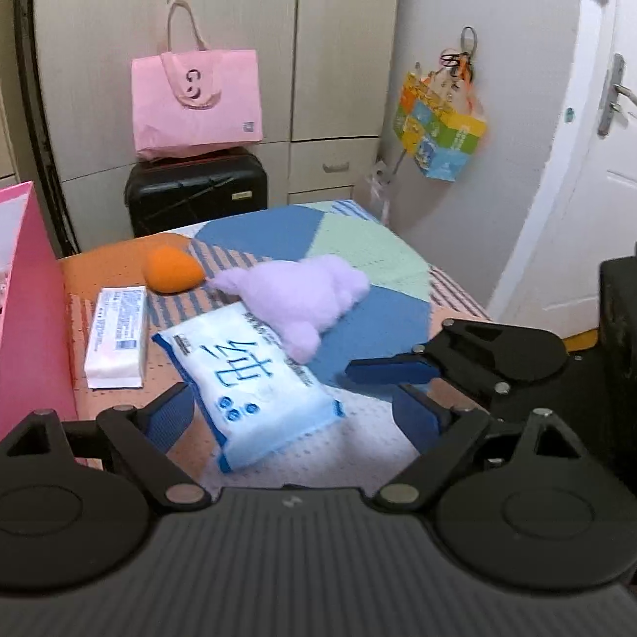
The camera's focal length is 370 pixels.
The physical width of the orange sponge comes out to 5 cm.
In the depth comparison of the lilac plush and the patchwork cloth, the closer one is the lilac plush.
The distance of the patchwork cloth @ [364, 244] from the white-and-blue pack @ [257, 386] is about 22 cm.
